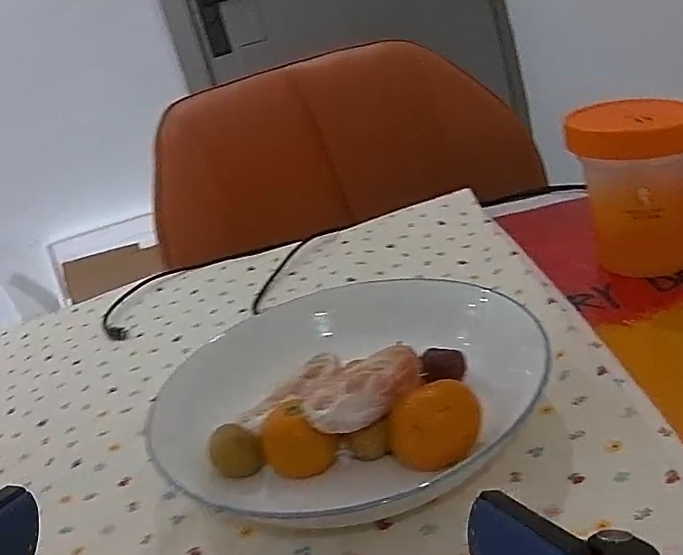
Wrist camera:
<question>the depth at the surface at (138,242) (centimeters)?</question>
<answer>~183.9 centimeters.</answer>
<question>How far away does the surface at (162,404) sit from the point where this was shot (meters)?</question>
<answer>~0.356 meters.</answer>
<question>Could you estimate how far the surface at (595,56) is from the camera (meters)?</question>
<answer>~1.353 meters.</answer>
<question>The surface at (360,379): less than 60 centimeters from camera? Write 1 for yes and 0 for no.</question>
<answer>1</answer>
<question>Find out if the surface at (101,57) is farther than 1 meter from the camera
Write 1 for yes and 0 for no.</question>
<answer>1</answer>
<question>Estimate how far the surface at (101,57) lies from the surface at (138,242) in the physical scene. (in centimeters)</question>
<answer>~53.5 centimeters.</answer>
